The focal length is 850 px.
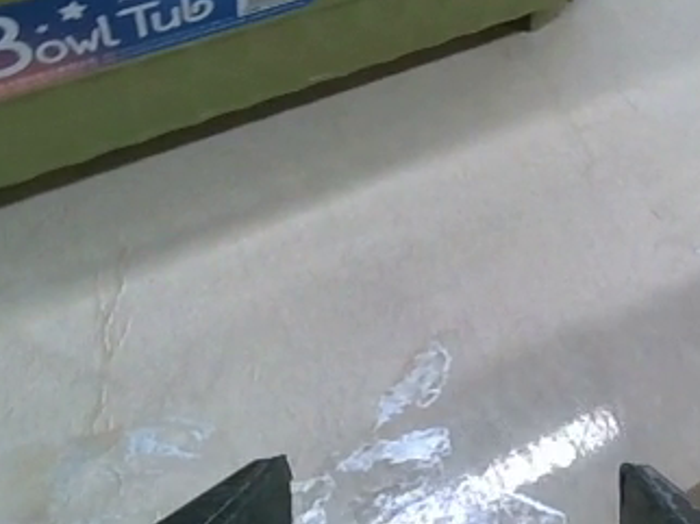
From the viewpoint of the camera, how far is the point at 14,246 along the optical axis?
271 mm

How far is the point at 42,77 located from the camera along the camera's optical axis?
218 millimetres

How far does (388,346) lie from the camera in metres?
0.265

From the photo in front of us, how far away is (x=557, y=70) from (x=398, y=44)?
0.246ft

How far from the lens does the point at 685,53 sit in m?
0.332

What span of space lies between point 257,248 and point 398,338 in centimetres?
5.3

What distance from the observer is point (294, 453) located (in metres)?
0.248

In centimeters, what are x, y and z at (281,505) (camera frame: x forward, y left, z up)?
(14.3, 1.1, -4.1)

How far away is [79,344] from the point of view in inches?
10.18

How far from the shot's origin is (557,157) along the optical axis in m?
0.303

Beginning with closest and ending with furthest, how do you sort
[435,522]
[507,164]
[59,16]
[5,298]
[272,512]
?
1. [272,512]
2. [59,16]
3. [435,522]
4. [5,298]
5. [507,164]

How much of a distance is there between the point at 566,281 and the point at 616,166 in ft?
0.176

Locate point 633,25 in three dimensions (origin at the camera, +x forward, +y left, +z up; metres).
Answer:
(0.335, -0.114, 0.095)

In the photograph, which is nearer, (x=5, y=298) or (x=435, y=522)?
(x=435, y=522)

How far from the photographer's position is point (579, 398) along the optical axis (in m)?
0.261

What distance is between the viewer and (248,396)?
0.835ft

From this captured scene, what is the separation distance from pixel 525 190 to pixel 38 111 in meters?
0.152

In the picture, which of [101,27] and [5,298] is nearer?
[101,27]

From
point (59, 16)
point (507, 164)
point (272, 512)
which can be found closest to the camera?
point (272, 512)

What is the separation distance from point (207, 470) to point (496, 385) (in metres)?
0.089

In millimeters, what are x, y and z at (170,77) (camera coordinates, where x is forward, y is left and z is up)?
(241, 46, 48)

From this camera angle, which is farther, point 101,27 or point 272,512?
point 101,27

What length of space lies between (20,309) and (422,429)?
0.121 metres
